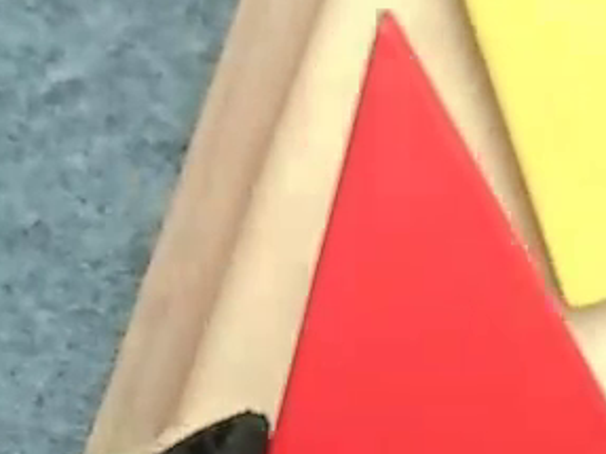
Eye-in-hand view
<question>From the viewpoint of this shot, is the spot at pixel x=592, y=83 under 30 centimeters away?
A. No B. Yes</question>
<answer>B</answer>
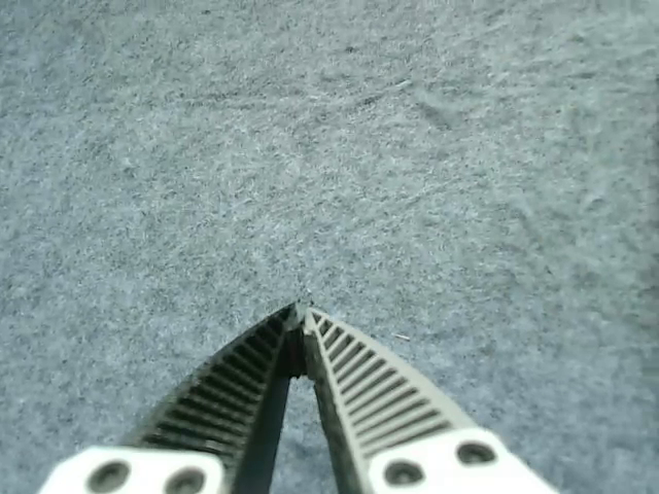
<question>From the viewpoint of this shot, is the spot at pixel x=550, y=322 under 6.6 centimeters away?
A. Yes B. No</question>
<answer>B</answer>
